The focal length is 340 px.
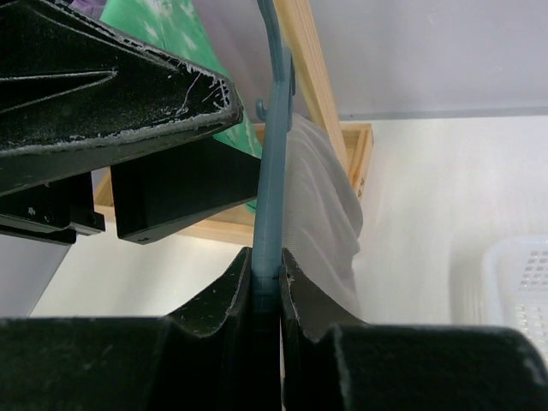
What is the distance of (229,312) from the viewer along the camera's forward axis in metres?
0.08

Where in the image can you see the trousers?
[324, 206]

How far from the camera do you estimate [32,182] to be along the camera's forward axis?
8.8 cm

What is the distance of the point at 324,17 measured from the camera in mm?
536

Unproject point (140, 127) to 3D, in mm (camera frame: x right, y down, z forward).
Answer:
(-33, -20, 82)

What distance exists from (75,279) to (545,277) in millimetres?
787

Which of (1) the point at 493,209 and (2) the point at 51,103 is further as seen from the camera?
(1) the point at 493,209

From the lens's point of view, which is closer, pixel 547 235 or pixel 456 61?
pixel 547 235

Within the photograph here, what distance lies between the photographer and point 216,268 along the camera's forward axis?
588 mm

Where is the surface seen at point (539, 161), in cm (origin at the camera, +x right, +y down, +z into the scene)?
(39.8, -7.0, 49.6)

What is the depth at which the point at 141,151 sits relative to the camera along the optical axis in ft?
0.28

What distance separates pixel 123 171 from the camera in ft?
0.52

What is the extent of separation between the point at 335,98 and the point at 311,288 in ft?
2.07

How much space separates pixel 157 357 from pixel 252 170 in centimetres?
11.7

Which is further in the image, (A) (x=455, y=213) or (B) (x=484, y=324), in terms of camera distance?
(A) (x=455, y=213)

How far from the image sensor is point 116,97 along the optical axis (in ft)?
0.28

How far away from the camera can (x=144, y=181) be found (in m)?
0.15

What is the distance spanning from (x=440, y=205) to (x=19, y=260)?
33.51 inches
